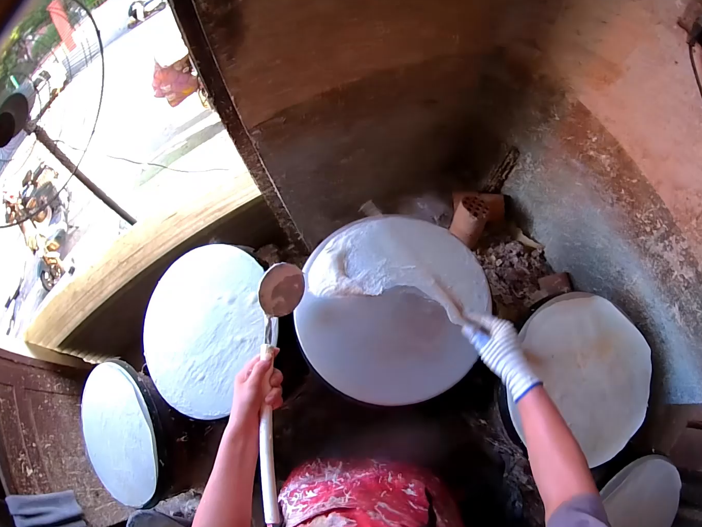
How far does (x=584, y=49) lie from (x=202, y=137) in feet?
10.516

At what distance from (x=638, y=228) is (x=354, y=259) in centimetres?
64.4

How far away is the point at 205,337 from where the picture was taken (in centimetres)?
60.7

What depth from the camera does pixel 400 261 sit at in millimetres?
597

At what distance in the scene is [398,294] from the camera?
56.7 centimetres

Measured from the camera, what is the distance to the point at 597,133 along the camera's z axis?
496mm

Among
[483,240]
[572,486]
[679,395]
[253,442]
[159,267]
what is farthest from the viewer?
[159,267]

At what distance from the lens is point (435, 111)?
80.9 centimetres

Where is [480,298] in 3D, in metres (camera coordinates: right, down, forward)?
(0.242, 0.064, 0.556)

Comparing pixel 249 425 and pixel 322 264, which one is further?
pixel 322 264

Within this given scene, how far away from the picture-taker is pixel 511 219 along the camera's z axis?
3.201 ft

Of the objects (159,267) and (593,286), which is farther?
(159,267)

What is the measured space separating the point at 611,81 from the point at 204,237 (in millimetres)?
1400

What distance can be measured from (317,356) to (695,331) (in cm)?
85.0

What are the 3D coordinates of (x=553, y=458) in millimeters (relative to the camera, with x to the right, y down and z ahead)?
(249, 252, 285)

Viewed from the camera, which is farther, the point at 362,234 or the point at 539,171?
the point at 539,171

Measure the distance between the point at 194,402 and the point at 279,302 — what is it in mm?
305

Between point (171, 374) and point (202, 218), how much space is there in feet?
2.171

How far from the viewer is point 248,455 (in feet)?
1.181

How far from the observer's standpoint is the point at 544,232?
85.7cm

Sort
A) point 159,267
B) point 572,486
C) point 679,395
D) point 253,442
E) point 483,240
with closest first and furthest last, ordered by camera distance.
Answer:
point 572,486 < point 253,442 < point 679,395 < point 483,240 < point 159,267

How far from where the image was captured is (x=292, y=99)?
596mm

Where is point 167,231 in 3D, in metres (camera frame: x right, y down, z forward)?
(-0.689, -0.131, 1.028)
